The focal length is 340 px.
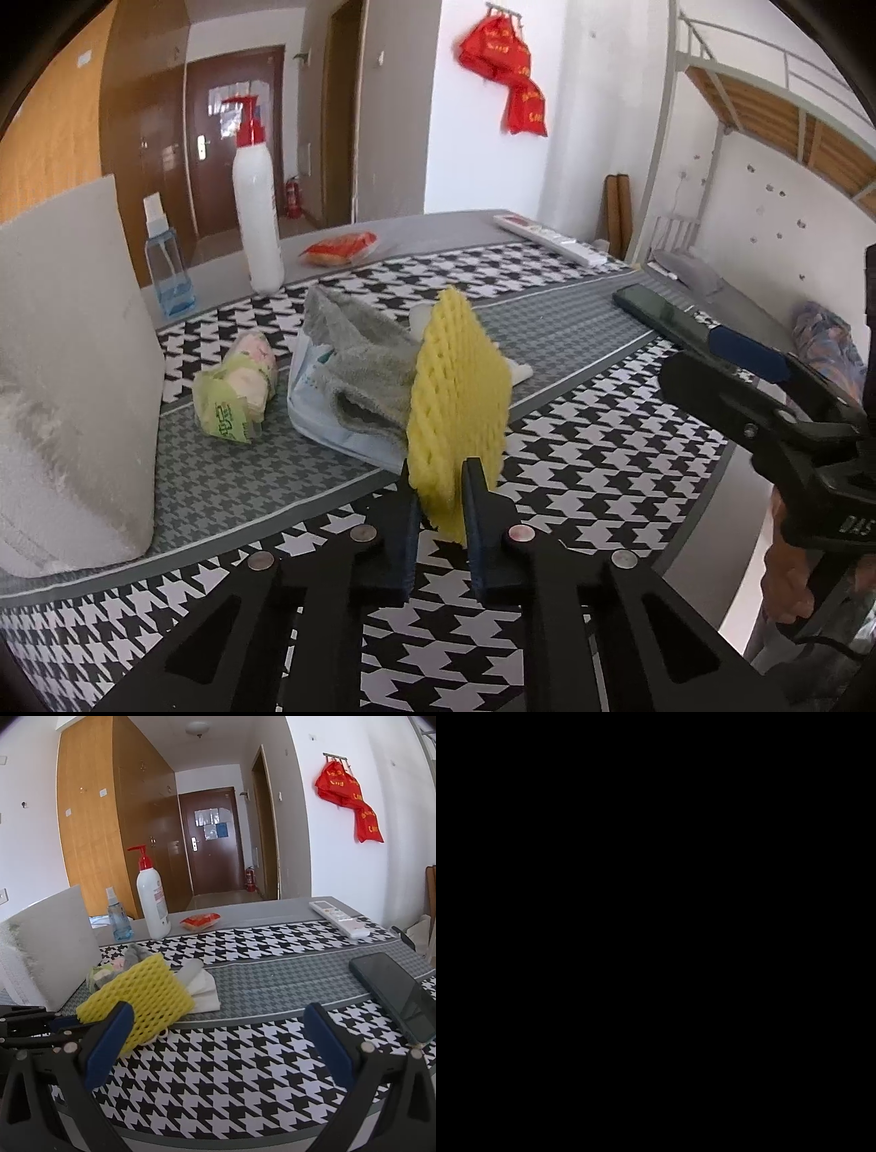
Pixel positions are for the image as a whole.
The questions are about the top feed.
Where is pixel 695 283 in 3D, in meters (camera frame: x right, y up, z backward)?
(1.154, 0.439, -1.154)

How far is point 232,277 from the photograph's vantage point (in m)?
0.319

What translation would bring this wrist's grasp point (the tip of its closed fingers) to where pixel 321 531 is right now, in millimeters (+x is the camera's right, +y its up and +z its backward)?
(-54, -34, -5)

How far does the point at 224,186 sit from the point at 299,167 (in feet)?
2.711

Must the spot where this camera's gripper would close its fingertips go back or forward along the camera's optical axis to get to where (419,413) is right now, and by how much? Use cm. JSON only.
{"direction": "back", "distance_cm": 2.3}

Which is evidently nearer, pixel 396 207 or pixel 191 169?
pixel 396 207

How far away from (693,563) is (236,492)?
0.808ft

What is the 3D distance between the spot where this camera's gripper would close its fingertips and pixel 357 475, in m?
0.053

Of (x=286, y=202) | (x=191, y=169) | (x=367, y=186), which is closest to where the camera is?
(x=367, y=186)

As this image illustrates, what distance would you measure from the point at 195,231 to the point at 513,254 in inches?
140.40

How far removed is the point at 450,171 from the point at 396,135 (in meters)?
0.352

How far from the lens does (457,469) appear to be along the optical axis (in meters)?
0.114

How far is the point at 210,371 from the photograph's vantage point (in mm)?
157

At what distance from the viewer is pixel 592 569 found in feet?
0.214

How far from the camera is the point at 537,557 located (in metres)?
0.068

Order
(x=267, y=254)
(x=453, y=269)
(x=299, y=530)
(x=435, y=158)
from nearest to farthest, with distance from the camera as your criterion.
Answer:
(x=299, y=530), (x=267, y=254), (x=453, y=269), (x=435, y=158)

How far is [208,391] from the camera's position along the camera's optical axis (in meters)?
0.146

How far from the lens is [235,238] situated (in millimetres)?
2551

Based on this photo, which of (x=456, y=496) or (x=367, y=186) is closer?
(x=456, y=496)

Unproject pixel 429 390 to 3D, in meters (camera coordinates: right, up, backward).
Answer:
(-0.004, -0.003, -0.115)

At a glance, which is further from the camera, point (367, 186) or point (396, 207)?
point (367, 186)

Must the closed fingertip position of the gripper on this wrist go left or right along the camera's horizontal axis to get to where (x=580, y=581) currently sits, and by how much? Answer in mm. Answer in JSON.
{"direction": "right", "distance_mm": 32}

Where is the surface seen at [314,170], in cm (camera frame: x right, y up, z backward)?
(-109.1, 181.5, -235.8)

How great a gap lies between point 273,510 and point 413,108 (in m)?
1.512

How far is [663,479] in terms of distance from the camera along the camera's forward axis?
0.166 metres

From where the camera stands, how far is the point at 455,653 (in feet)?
0.330

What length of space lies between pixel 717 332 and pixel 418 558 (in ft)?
0.668
